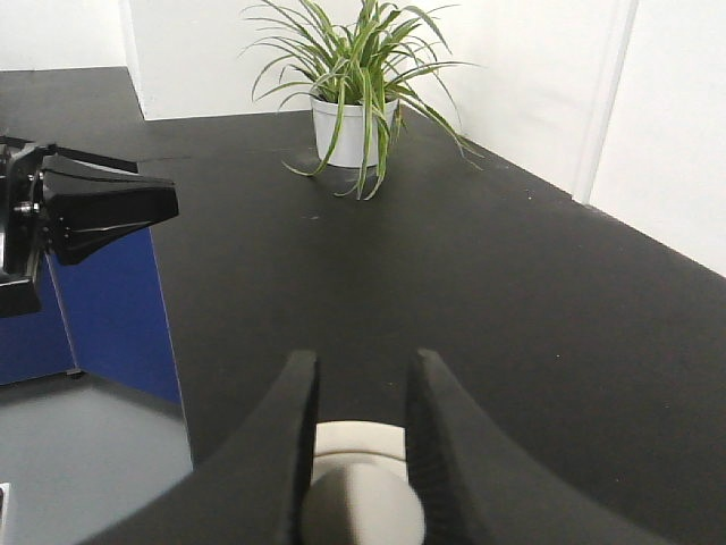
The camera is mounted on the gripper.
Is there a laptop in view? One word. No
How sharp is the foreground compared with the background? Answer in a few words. Foreground blurry, background sharper
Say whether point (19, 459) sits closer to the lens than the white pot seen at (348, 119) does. no
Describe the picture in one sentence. A blurry dark gripper is in front of a round, pale object on a large black surface, with a leafy green plant in a white pot near a white wall and another black gripper-like device at the left.
